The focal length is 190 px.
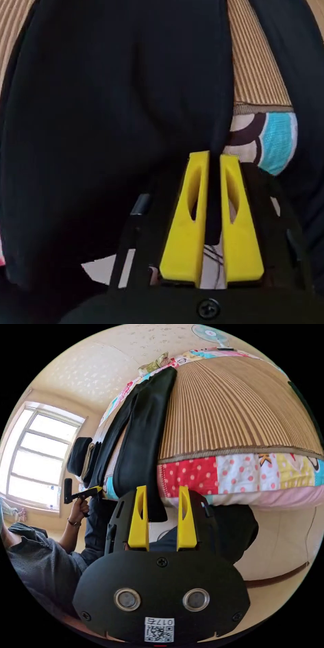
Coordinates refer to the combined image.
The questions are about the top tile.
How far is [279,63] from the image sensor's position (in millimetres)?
253

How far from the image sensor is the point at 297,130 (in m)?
0.263

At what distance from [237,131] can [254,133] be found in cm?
3.1

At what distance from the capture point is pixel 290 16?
24.7 cm

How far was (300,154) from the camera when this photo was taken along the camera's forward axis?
278mm

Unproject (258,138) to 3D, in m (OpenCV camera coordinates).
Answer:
(0.125, -0.032, 0.231)

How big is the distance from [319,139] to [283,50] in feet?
0.573

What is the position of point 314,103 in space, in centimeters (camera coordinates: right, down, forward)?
(25.6, -10.3, 25.1)

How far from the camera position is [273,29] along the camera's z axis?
0.245 metres

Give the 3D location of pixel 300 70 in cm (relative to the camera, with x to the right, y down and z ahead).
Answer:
(22.6, -16.1, 24.8)

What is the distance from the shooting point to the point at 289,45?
0.247 m

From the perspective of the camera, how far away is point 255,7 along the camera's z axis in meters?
0.251

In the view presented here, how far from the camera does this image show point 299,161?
285mm

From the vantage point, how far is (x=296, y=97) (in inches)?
9.84
